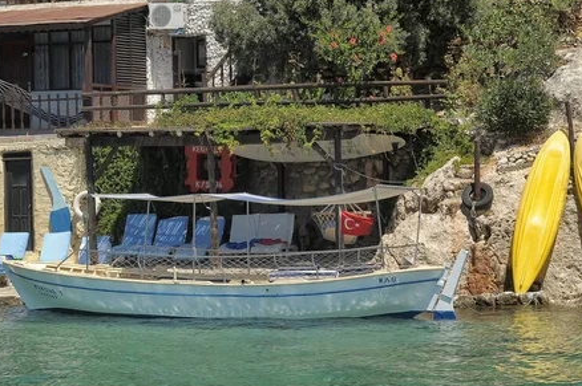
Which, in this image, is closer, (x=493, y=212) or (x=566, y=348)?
(x=566, y=348)

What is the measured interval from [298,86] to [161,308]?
540 centimetres

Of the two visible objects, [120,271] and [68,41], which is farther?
[68,41]

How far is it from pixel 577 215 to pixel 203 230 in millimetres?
7753

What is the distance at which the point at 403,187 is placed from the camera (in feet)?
77.2

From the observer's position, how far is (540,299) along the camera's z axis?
23735 millimetres

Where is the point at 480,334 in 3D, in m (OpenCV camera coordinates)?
(2.86, 2.15, 21.20)

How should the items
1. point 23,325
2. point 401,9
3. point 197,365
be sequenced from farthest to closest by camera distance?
1. point 401,9
2. point 23,325
3. point 197,365

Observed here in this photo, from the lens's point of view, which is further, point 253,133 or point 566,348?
point 253,133

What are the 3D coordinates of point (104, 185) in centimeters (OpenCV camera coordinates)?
(-401, -17, 3024)

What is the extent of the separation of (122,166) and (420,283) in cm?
980

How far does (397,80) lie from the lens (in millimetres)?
27603

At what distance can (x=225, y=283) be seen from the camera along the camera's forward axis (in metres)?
23.5

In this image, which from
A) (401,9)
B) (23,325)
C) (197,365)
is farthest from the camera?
(401,9)

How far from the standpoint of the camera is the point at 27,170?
29.7m

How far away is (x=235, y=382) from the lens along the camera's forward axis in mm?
18431

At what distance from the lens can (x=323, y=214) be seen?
27.2m

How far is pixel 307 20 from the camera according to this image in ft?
91.5

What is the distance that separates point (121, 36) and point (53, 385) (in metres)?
14.1

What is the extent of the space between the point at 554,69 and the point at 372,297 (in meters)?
6.90

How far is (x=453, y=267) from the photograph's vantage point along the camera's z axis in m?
22.7

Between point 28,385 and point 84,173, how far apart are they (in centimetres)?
1127

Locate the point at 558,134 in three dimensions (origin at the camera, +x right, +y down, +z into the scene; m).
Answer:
(4.70, -1.03, 24.62)
